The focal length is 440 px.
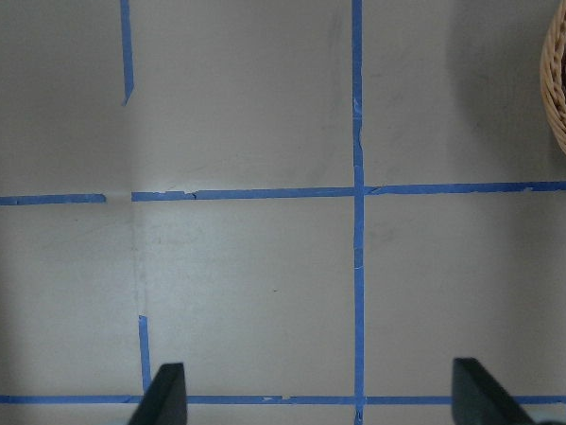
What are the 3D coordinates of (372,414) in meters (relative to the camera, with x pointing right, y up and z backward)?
(0.102, -0.229, -0.499)

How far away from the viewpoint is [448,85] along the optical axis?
448 millimetres

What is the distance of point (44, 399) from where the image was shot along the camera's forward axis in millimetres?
521

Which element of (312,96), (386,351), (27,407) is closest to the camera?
(312,96)

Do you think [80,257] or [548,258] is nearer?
[548,258]

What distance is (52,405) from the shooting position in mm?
522

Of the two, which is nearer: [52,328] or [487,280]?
[487,280]

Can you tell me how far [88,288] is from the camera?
500 millimetres

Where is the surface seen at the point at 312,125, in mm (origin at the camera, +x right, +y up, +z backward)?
(31, 91, -461)

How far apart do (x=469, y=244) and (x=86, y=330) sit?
0.44 m

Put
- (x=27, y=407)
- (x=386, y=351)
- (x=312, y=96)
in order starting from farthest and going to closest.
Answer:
(x=27, y=407)
(x=386, y=351)
(x=312, y=96)

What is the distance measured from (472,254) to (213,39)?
1.165ft

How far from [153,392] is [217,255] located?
1.190ft

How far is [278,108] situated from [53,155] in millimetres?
252

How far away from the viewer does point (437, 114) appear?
453 mm

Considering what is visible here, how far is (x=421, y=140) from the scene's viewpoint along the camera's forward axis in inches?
17.99

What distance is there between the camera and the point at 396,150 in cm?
46.0

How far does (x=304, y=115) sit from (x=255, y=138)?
0.06 m

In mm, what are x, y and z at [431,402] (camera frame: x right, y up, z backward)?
(167, -214, -494)

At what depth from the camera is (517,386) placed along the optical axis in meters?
0.49

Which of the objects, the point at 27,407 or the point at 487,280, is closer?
the point at 487,280

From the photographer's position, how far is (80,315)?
505 mm

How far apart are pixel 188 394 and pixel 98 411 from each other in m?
0.11
